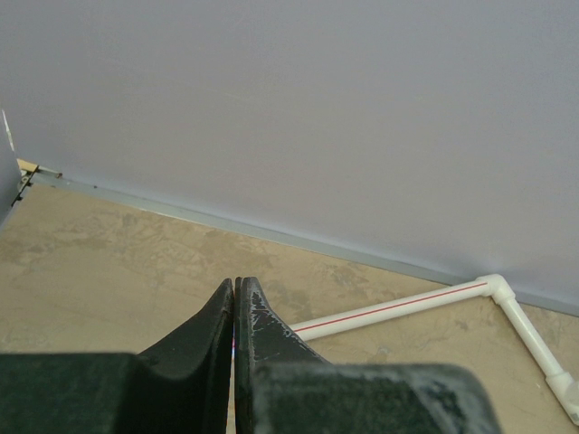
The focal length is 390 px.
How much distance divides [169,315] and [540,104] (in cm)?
49.7

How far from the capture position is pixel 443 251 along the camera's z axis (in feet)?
2.146

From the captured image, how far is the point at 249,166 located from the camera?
21.08 inches

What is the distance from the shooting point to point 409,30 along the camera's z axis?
38.2cm

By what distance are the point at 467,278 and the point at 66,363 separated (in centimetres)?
75.0

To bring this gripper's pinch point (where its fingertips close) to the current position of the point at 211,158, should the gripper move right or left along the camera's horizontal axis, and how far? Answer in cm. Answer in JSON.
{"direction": "left", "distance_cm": 9.0}

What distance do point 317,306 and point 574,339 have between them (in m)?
0.470

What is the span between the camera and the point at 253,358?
0.238 feet

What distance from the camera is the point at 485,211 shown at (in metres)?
0.573

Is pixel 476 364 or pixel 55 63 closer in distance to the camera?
pixel 55 63

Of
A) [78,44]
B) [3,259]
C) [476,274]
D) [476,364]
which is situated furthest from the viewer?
[476,274]

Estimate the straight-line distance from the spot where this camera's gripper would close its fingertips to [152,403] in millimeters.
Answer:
111

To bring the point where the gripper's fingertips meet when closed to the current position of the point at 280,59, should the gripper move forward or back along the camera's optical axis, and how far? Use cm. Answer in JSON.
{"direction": "forward", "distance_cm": 26.6}

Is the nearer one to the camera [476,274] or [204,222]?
[204,222]

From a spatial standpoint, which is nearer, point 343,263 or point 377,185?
point 377,185

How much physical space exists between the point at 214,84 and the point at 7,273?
1.142 feet

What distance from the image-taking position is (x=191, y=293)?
1.712 feet

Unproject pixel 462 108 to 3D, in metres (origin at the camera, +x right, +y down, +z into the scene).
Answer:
(0.191, -0.121, 0.445)

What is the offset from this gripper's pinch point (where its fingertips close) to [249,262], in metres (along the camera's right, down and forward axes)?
(-0.043, 0.042, 0.433)

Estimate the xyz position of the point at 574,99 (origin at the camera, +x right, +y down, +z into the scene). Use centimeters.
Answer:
(30.0, -12.4, 43.1)

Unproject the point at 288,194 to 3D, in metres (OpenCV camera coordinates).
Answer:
(-0.003, -0.032, 0.573)

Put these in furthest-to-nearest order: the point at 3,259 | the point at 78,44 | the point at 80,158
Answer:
the point at 80,158
the point at 3,259
the point at 78,44

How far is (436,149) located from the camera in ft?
1.615

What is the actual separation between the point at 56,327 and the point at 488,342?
62.5cm

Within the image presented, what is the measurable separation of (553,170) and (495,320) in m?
0.277

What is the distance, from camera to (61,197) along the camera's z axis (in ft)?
1.784

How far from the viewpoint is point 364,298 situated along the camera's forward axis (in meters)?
0.606
